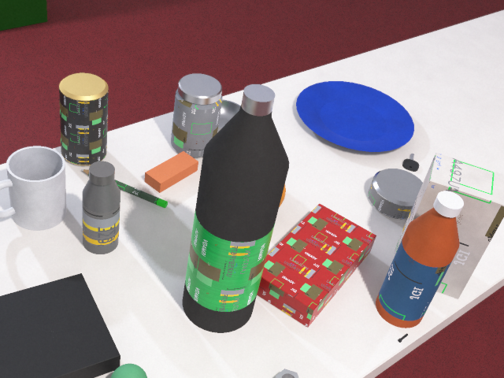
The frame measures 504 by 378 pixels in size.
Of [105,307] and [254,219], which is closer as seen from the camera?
[254,219]

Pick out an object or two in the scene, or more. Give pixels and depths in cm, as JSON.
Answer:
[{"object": "bottle", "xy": [420, 263], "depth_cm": 78.0}, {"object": "block", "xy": [171, 172], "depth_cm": 98.1}]

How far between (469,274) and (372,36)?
206.0cm

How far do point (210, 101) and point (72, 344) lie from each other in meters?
0.41

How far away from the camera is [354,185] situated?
3.461 feet

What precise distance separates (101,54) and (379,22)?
1.23m

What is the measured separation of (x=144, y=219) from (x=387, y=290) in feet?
1.11

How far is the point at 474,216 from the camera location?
819mm

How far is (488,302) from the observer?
1.75m

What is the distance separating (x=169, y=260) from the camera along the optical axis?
0.88m

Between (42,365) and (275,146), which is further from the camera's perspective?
(42,365)

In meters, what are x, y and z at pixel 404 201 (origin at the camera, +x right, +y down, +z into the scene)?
(0.223, 0.018, 0.989)

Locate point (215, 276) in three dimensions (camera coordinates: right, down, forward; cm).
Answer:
(-4.0, 9.5, 73.9)

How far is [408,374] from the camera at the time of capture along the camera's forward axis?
5.043ft

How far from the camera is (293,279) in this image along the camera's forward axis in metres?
0.84

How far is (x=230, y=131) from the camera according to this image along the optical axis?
2.133ft

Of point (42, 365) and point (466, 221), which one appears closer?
point (42, 365)

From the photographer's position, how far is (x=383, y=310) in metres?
0.85
